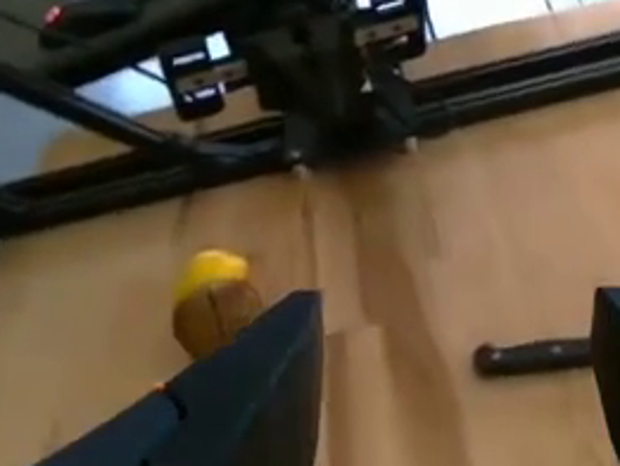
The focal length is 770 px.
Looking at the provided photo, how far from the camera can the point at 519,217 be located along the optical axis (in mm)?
604

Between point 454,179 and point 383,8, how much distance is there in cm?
18.9

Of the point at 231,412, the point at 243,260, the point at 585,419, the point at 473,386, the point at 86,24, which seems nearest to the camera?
the point at 231,412

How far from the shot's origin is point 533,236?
1.922ft

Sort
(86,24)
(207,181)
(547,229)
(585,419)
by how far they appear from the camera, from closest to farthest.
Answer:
(585,419)
(547,229)
(207,181)
(86,24)

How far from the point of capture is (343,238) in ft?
2.124

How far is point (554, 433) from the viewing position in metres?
0.458

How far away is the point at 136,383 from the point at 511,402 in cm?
27.5

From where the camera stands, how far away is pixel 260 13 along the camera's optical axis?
52.2 cm

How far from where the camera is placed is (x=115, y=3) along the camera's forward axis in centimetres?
95.0

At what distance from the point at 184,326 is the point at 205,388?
0.504 meters

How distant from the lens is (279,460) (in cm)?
8.2

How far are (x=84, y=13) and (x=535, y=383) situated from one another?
0.717m

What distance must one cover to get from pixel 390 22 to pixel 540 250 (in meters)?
0.204

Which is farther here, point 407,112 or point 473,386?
point 407,112

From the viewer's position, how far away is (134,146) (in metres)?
0.728

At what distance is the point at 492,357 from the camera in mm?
498

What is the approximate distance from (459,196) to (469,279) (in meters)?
0.099

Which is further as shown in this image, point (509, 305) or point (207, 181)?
point (207, 181)

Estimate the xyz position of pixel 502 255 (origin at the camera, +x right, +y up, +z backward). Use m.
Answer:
(0.149, -0.017, -0.580)

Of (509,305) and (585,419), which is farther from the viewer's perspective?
(509,305)

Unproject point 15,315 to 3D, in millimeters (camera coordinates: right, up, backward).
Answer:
(-249, -69, -694)

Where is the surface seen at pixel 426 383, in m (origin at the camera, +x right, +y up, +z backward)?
(0.079, -0.100, -0.514)
